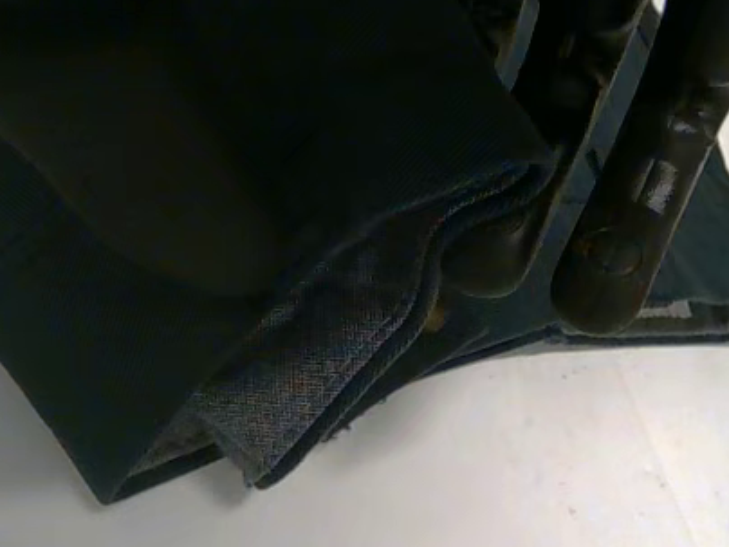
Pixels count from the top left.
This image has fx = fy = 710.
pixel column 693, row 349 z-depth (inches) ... 11.1
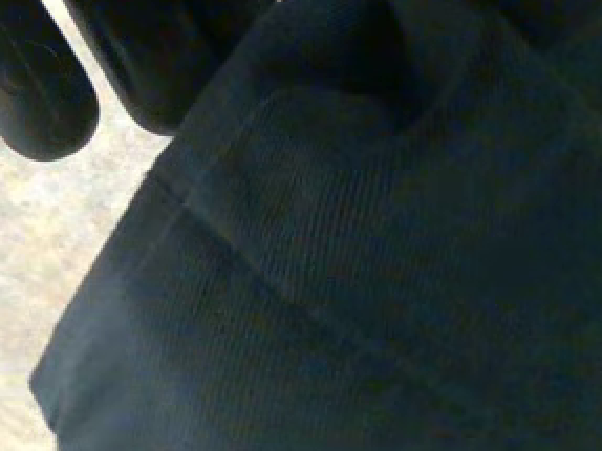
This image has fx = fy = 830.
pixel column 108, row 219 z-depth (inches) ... 29.1
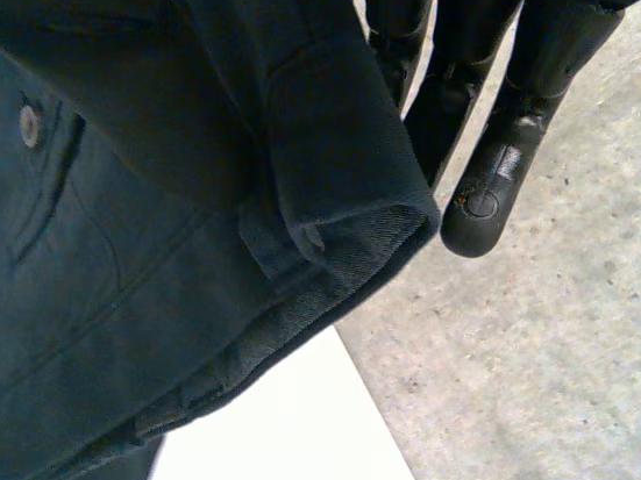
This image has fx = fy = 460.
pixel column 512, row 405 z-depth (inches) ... 25.3
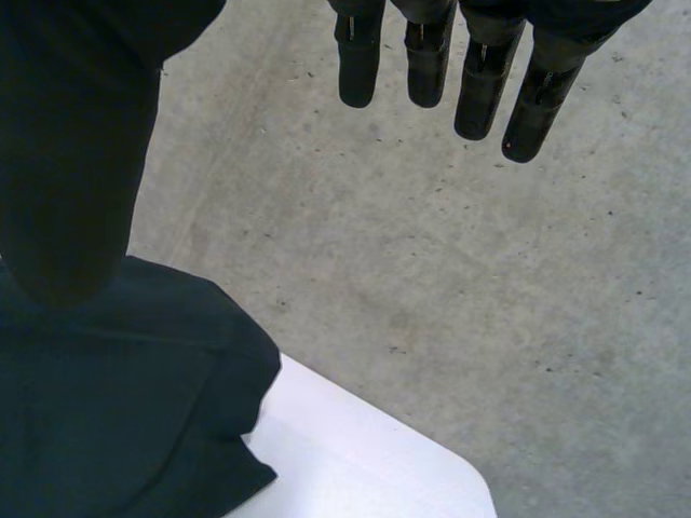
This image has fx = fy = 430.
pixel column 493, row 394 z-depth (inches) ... 28.0
